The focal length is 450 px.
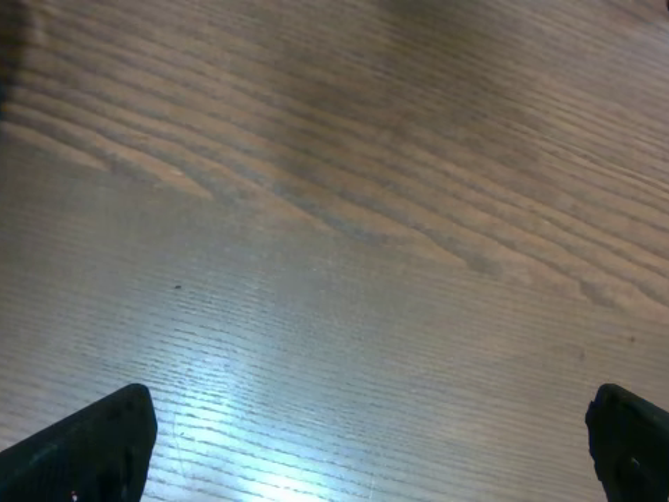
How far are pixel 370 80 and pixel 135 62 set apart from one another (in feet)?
0.45

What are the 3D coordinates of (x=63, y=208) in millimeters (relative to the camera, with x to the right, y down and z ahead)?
(-152, -24, 265)

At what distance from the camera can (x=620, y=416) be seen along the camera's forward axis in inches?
2.99

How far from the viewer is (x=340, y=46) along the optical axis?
0.28 m

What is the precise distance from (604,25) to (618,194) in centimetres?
11.3

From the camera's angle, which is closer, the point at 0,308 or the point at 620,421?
the point at 620,421

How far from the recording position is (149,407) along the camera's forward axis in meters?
0.10

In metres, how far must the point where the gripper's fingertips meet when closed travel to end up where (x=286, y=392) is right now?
0.19

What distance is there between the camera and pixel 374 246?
0.28 meters

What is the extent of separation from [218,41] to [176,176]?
0.08m

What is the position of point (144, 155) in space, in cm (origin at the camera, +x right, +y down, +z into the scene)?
(-10.9, -5.5, 26.8)

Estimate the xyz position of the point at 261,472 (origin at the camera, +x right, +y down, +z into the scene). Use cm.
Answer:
(-4.4, 13.3, 27.6)

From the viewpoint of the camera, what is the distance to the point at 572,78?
0.939ft

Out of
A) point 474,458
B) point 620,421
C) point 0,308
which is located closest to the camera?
point 620,421

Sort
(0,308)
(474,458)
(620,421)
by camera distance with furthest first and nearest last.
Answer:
(474,458) > (0,308) > (620,421)

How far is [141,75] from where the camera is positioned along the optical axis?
267mm

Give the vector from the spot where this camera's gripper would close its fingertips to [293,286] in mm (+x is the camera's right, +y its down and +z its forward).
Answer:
(-30, -13, 181)

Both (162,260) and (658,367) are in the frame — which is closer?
(162,260)

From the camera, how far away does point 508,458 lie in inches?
11.32

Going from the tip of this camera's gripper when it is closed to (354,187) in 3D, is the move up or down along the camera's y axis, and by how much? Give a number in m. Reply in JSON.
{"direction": "up", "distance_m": 0.073}

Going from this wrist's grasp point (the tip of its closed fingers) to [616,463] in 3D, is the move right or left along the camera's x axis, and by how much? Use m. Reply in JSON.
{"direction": "right", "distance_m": 0.045}

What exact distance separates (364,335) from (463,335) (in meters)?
0.06

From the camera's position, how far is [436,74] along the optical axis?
28.0 centimetres

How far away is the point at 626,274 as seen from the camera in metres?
0.29

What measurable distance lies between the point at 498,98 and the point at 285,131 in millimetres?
137

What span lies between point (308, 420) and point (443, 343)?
0.315 ft
